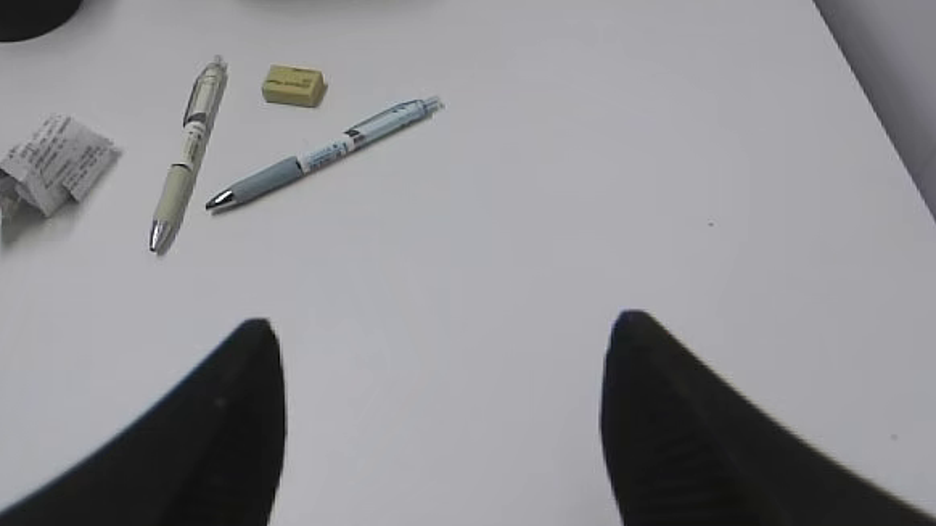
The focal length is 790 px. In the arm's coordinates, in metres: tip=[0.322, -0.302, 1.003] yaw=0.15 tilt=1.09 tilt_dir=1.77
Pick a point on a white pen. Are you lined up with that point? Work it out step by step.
White pen: at (198, 121)
Spot straight below the gripper: below the image
Gap right in the image ≈ -0.154 m
Gap up in the image ≈ 0.268 m
Image right, in the arm's axes = (cos(yaw), sin(yaw)) = (cos(0.15), sin(0.15)) = (0.989, 0.149)
Image up, in the arm's axes = (-sin(yaw), cos(yaw)) = (-0.149, 0.989)
Move = gap right × image right + gap up × image up = -0.154 × (0.989, 0.149) + 0.268 × (-0.149, 0.989) = (-0.192, 0.242) m
Target = tip + move = (0.322, -0.302) + (-0.192, 0.242) = (0.130, -0.060) m
Length of the move = √((-0.192)² + 0.242²) = 0.309 m
Lined up (within 0.02 m)? 0.309 ≥ 0.02, so no
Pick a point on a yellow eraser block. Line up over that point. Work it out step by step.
Yellow eraser block: at (287, 84)
Spot straight below the gripper: below the image
Gap right in the image ≈ -0.105 m
Gap up in the image ≈ 0.291 m
Image right, in the arm's axes = (cos(yaw), sin(yaw)) = (cos(0.15), sin(0.15)) = (0.989, 0.149)
Image up, in the arm's axes = (-sin(yaw), cos(yaw)) = (-0.149, 0.989)
Move = gap right × image right + gap up × image up = -0.105 × (0.989, 0.149) + 0.291 × (-0.149, 0.989) = (-0.147, 0.272) m
Target = tip + move = (0.322, -0.302) + (-0.147, 0.272) = (0.175, -0.030) m
Length of the move = √((-0.147)² + 0.272²) = 0.309 m
Lined up to begin with (within 0.02 m)? 0.309 ≥ 0.02, so no
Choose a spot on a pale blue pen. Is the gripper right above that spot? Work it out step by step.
Pale blue pen: at (394, 119)
Spot straight below the gripper: below the image
Gap right in the image ≈ -0.041 m
Gap up in the image ≈ 0.262 m
Image right, in the arm's axes = (cos(yaw), sin(yaw)) = (cos(0.15), sin(0.15)) = (0.989, 0.149)
Image up, in the arm's axes = (-sin(yaw), cos(yaw)) = (-0.149, 0.989)
Move = gap right × image right + gap up × image up = -0.041 × (0.989, 0.149) + 0.262 × (-0.149, 0.989) = (-0.080, 0.253) m
Target = tip + move = (0.322, -0.302) + (-0.080, 0.253) = (0.242, -0.049) m
Length of the move = √((-0.080)² + 0.253²) = 0.265 m
Lined up (within 0.02 m)? 0.265 ≥ 0.02, so no
